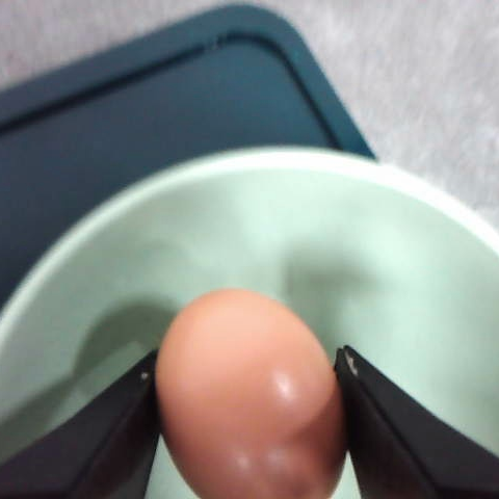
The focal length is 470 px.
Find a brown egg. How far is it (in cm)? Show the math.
Location: (248, 394)
Opposite edges: (157, 394), (339, 394)
Apparent size = 339 - 157 = 182 px
Physical size: about 4.1 cm
Depth = focal length * physical size / apparent size = 470 * 4.1 / 182 = 10.6 cm
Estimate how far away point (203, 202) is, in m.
0.118
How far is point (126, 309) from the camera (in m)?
0.137
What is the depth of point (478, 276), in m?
0.118
